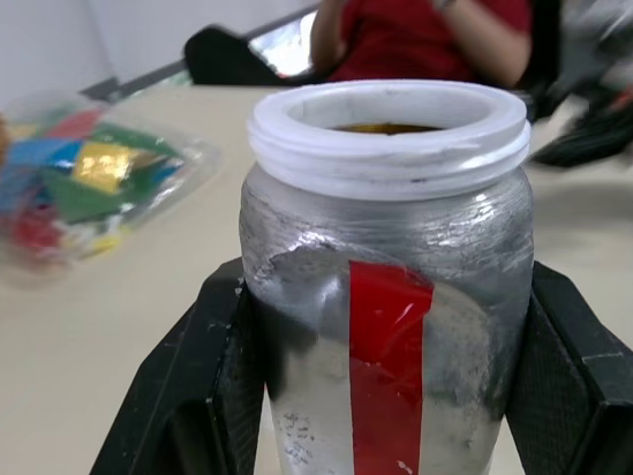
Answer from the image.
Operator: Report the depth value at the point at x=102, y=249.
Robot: ~34.8 cm
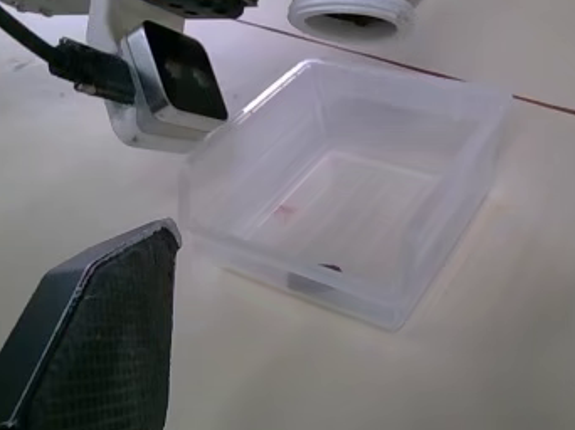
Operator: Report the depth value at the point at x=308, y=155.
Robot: ~29.6 cm
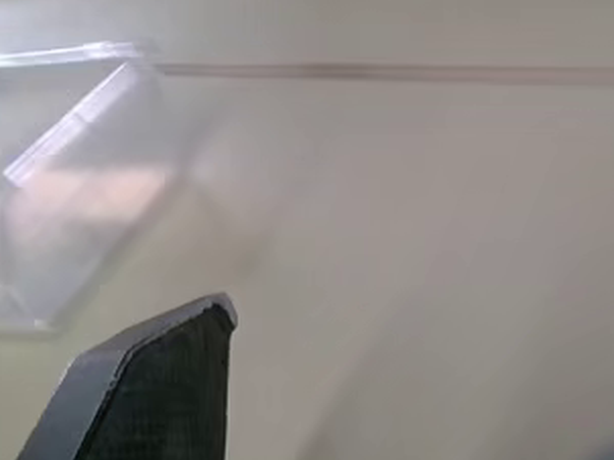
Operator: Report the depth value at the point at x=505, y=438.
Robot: ~14.0 cm
